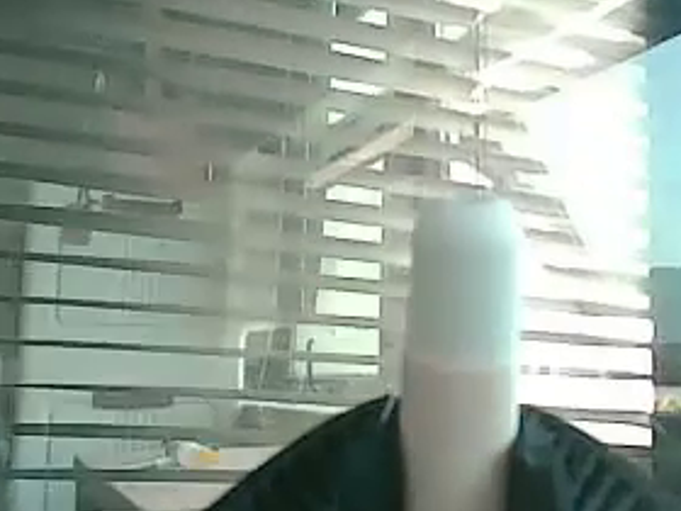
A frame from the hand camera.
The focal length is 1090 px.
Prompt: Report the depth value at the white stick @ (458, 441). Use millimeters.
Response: 123

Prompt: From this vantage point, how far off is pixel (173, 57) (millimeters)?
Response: 670

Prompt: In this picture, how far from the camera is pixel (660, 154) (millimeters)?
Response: 759

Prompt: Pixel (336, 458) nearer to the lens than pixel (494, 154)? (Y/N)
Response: Y

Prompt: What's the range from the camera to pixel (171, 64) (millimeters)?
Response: 669

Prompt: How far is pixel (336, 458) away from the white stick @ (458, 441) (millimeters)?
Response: 15

